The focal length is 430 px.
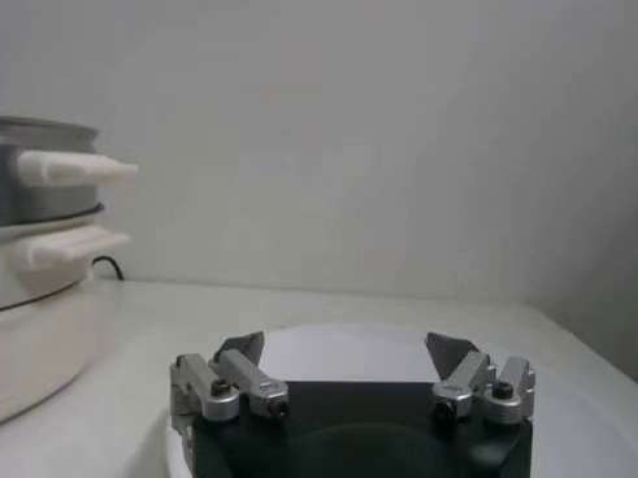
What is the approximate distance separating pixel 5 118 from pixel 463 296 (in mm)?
603

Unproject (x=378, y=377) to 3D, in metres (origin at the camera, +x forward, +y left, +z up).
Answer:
(0.415, -0.059, -0.136)

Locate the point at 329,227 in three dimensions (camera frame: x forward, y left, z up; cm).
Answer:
(65.4, -1.6, 1.7)

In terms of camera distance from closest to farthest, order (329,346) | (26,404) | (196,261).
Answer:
(26,404) < (329,346) < (196,261)

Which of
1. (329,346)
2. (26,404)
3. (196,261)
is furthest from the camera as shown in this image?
(196,261)

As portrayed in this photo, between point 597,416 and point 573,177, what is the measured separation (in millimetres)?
410

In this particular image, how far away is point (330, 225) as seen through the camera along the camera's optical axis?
2.142 feet

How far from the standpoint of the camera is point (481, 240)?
2.121ft

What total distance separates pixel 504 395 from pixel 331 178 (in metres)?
0.52

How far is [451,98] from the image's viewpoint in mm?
608

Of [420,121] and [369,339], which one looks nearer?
[369,339]

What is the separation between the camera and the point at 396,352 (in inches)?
17.21

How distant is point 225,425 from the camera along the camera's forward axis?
0.14m

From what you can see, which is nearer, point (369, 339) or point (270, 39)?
point (369, 339)

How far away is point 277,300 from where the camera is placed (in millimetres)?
620

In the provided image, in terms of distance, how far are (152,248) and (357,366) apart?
411 mm

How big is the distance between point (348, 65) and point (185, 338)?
428 mm

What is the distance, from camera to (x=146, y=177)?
0.66 m

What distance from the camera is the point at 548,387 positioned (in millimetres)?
373

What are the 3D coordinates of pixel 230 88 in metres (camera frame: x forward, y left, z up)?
(0.628, 0.130, 0.221)

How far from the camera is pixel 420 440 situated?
129mm

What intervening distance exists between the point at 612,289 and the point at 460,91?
389 mm

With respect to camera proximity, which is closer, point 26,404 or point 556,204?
point 26,404
